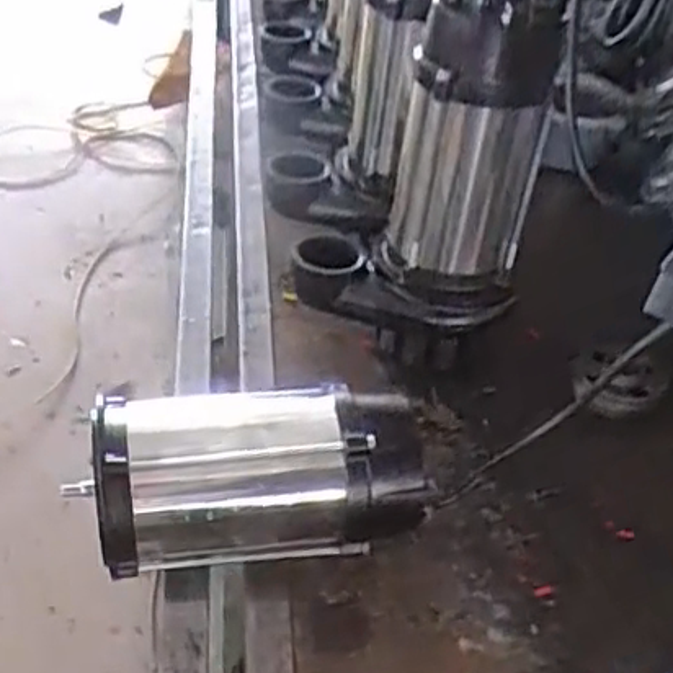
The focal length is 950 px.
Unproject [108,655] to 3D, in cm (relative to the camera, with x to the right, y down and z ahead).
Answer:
(-40.2, 56.4, 160.0)

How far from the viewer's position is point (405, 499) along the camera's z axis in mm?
737

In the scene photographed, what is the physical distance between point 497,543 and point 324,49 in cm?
87.8

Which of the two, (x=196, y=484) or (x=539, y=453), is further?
(x=539, y=453)

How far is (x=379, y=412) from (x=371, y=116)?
0.470m

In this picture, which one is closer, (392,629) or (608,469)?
(392,629)

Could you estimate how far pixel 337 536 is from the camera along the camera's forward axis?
0.747 m

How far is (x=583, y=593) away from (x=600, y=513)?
8.3cm

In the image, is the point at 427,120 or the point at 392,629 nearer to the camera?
the point at 392,629

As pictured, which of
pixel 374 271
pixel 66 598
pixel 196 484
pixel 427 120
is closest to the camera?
pixel 196 484

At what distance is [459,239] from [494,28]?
19.8cm

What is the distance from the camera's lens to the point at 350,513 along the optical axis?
739 mm

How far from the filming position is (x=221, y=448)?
73.8 centimetres

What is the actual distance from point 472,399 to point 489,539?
19.5cm

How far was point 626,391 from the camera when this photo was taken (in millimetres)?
968

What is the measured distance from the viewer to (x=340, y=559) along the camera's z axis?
0.763 metres

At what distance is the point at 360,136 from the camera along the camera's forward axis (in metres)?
1.146

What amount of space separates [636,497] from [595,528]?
0.054 m

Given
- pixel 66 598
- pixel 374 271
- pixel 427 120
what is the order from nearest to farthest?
pixel 427 120 → pixel 374 271 → pixel 66 598

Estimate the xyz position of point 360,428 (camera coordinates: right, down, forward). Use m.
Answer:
(0.017, 0.072, 0.729)

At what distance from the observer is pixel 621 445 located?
3.094 ft

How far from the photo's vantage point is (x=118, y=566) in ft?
2.367

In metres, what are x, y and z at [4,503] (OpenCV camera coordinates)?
(-0.699, 0.351, 1.925)
